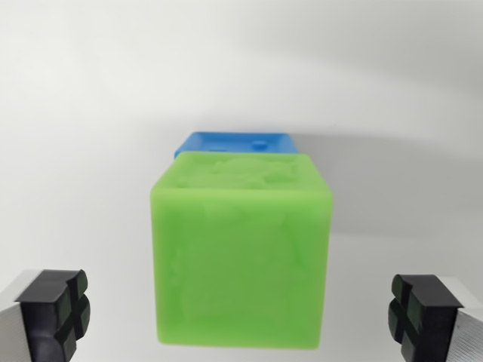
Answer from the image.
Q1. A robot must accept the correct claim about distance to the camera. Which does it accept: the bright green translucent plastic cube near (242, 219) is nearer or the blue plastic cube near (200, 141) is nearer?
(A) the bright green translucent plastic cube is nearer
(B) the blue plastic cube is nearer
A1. (A)

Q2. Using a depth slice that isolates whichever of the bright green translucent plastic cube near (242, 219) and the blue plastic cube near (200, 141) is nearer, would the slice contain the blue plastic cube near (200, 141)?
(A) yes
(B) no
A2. (B)

